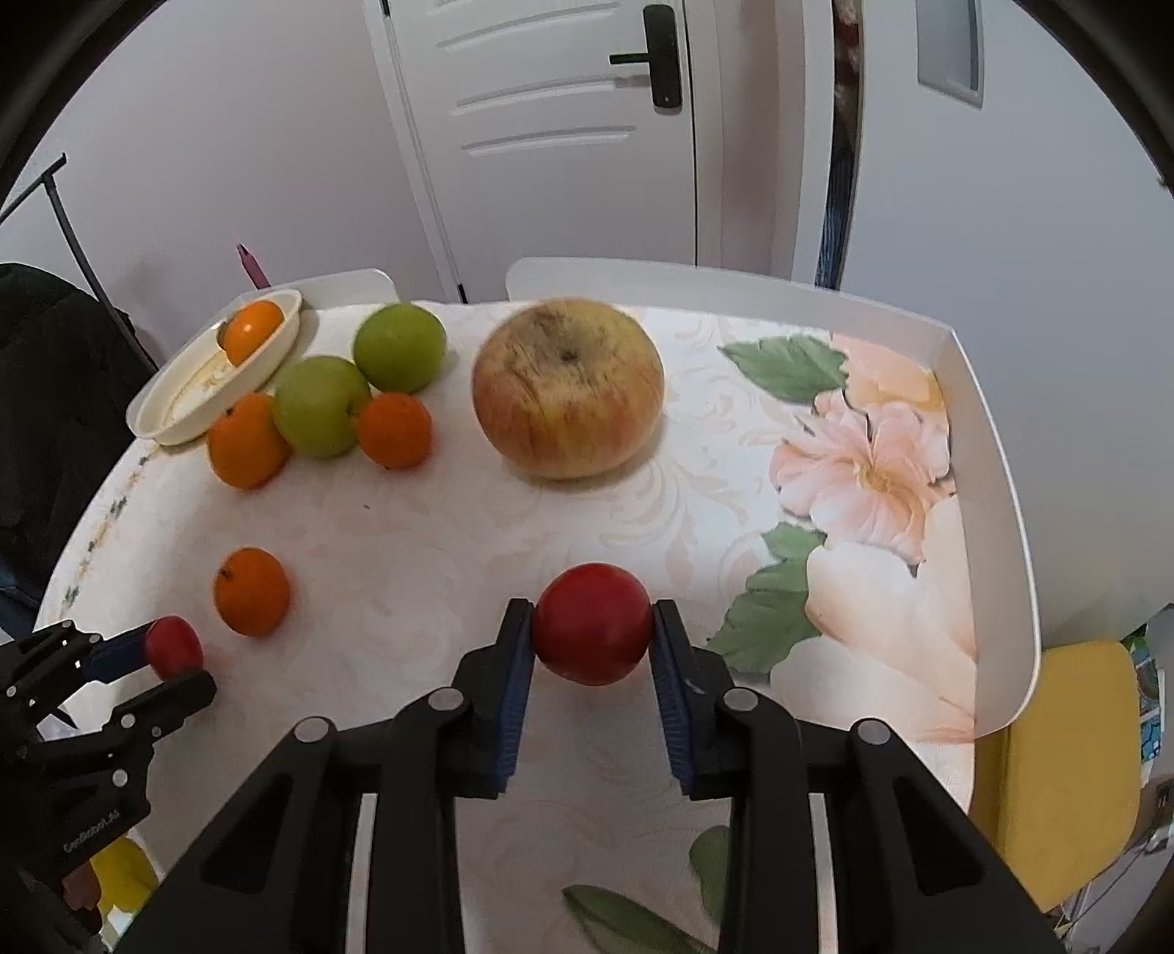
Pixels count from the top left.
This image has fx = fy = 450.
To pick up the tan apple @ (569, 382), how wide is it across? Roughly is fine.
=> To grasp the tan apple @ (569, 382), the gripper must open about 0.07 meters.
Which is at a greater distance from the camera, the green apple @ (320, 398) or the tan apple @ (569, 382)?
=> Comparing how far the green apple @ (320, 398) and the tan apple @ (569, 382) are from the camera, the farther is the green apple.
In three-dimensional space, how far apart are the tan apple @ (569, 382) and the orange @ (246, 448)? Roughly is fine.
=> A string stretched from the tan apple @ (569, 382) to the orange @ (246, 448) would measure 0.18 meters.
